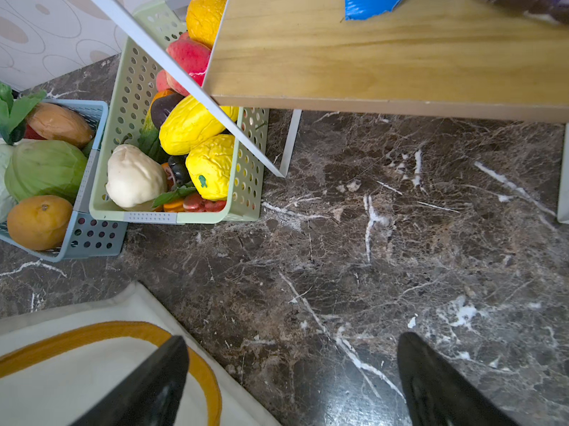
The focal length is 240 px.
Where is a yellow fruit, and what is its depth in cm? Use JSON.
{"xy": [38, 219], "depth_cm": 29.2}
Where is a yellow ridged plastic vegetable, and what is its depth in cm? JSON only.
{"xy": [190, 126], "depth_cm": 26.7}
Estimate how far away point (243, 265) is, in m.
0.313
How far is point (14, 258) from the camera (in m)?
0.477
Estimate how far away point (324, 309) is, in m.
0.270
